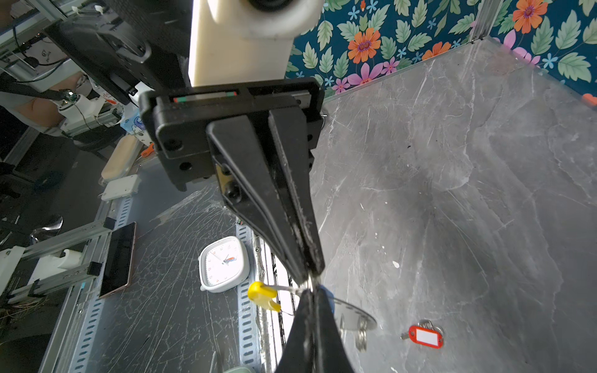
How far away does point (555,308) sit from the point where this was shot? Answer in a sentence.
Its depth is about 12.3 inches.
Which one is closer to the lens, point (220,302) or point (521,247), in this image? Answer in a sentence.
Point (521,247) sits closer.
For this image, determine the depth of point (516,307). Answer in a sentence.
I'd say 12.8 inches.
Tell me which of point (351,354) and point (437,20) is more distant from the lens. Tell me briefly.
Farther: point (437,20)
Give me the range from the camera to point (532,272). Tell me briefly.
13.4 inches from the camera.
